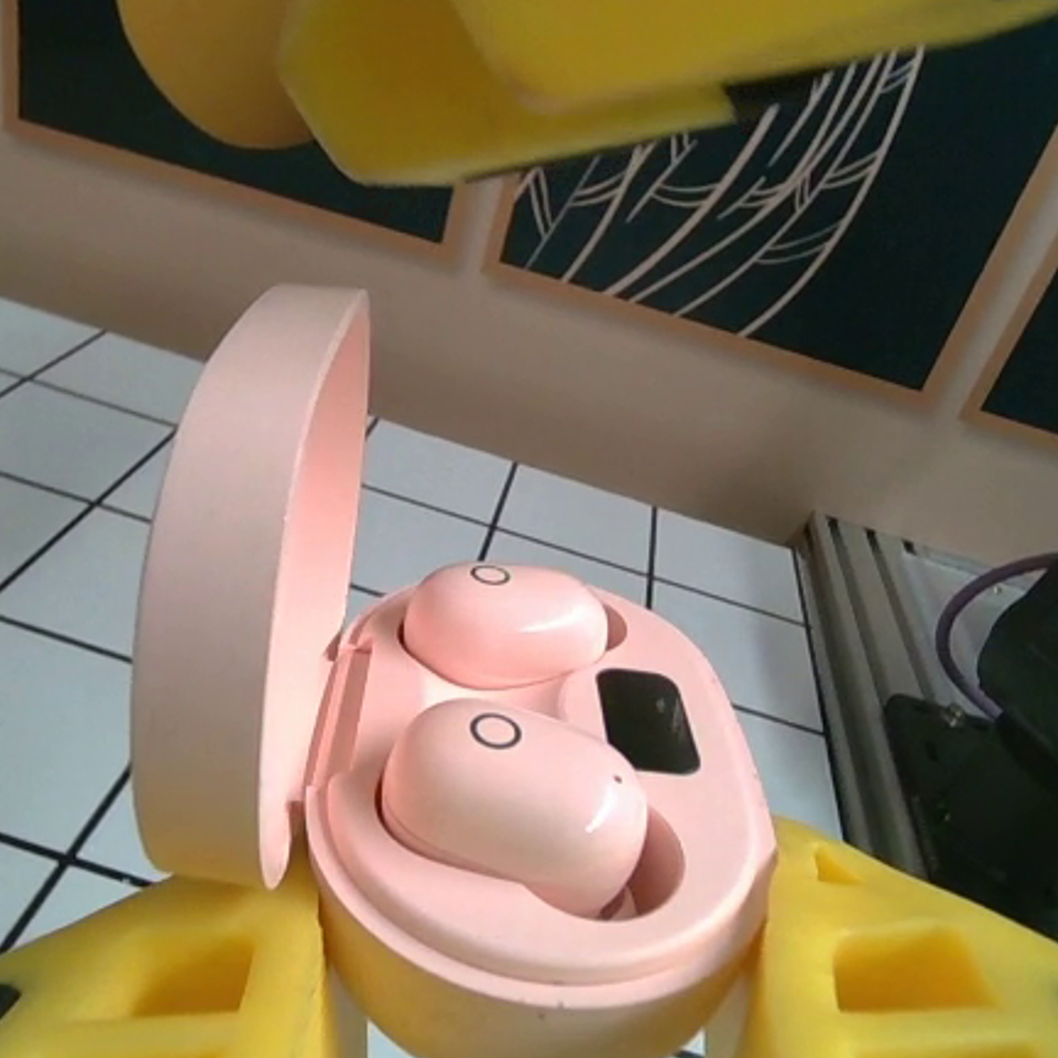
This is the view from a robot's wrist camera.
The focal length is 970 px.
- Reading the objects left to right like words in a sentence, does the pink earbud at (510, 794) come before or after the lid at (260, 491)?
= after
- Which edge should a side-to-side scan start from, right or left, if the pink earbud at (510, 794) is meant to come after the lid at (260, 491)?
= left
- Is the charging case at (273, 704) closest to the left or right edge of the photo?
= left
